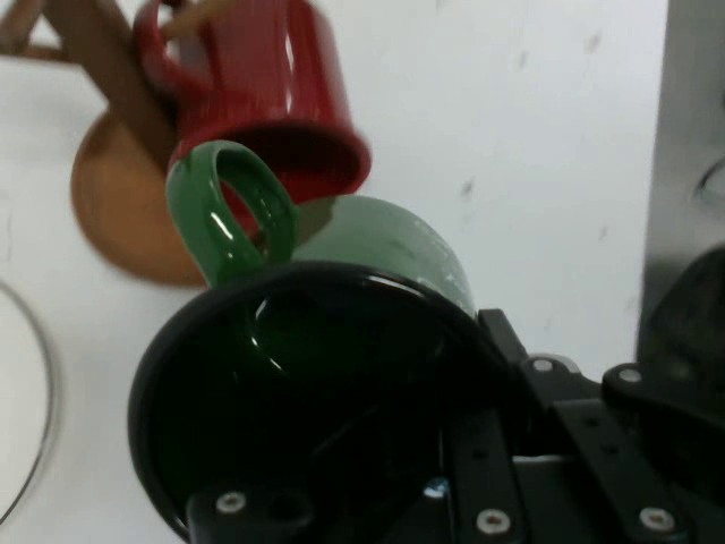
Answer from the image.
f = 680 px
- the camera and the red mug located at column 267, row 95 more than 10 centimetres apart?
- Yes
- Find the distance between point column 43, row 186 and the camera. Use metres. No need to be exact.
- Approximately 0.42 metres
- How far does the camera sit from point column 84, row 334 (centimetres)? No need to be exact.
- Approximately 39 centimetres
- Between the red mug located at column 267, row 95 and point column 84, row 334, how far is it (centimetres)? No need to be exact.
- Approximately 19 centimetres
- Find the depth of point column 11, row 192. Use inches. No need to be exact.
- Approximately 16 inches
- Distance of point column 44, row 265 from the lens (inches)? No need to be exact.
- Approximately 16 inches
